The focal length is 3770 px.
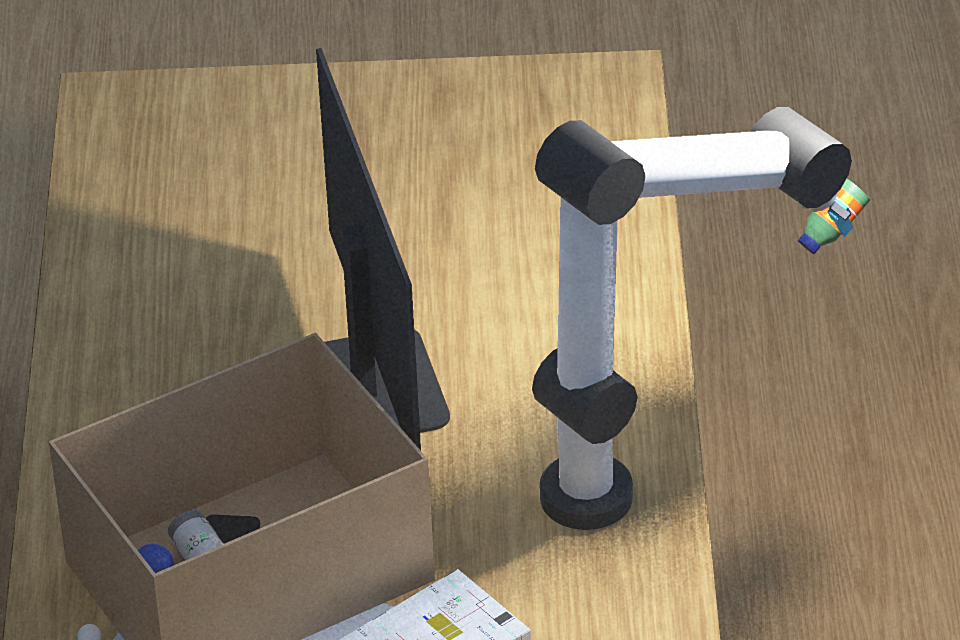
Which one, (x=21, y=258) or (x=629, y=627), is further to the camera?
(x=21, y=258)

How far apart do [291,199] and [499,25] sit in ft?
4.89

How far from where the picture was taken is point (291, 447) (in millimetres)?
5180

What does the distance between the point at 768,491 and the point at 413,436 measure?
46.46 inches

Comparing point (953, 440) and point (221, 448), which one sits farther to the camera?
point (953, 440)

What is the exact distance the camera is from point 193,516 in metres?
5.03

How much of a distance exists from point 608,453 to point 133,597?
0.67m

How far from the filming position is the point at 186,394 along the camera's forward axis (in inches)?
197.43

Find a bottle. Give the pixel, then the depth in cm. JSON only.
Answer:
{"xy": [823, 222], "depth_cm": 514.6}

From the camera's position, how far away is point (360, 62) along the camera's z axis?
591.1 cm

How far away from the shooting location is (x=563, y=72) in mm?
5875

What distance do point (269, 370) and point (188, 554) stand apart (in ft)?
0.90

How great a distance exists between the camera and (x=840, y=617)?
230.63 inches

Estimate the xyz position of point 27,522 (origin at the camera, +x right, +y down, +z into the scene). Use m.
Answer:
(-0.616, 0.276, 5.140)

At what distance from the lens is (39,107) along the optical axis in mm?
6915

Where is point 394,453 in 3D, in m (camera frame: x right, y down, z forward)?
(-0.113, 0.176, 4.975)

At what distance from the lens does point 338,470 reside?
17.036ft
